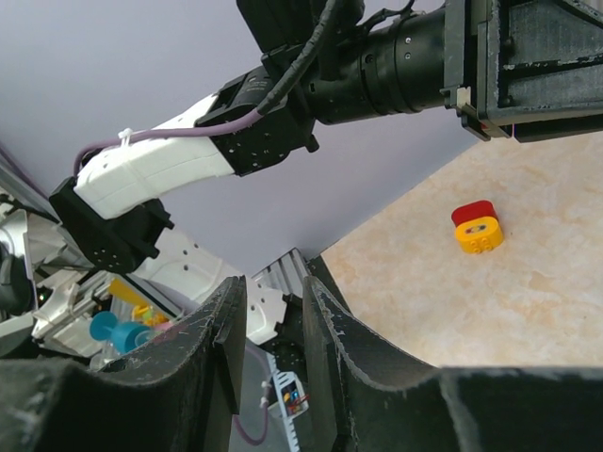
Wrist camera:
1. What's the distance between the spot at (46, 234) and the spot at (206, 188) in centimetres? Round it. Reply in plain English.
The distance separating the spot at (46, 234) and the spot at (206, 188) is roughly 30 centimeters.
2. depth of the spot at (283, 383)
Use centimetres. Round it. Reply in plain English.
The spot at (283, 383) appears at a camera distance of 66 centimeters.
3. What's the spatial distance between the spot at (35, 381) and the spot at (297, 356) in centimetres? Round it. Reply in plain English.
The estimated distance from the spot at (297, 356) to the spot at (35, 381) is 54 centimeters.
4. From this vantage point, how far off is the spot at (206, 188) in centimetres? Round it. Reply in plain English.
From the viewpoint of this photo, the spot at (206, 188) is 78 centimeters away.
5. Distance, the spot at (202, 88) to the spot at (594, 339) in centimetres? Round it. Reply in plain English.
Between the spot at (202, 88) and the spot at (594, 339), the distance is 65 centimeters.
6. is the spot at (202, 88) behind the spot at (594, 339) depth-wise
Yes
7. How far into the scene is the spot at (297, 356), counting from the camera in centimetres? Round it. Reply in plain English.
The image puts the spot at (297, 356) at a depth of 55 centimeters.
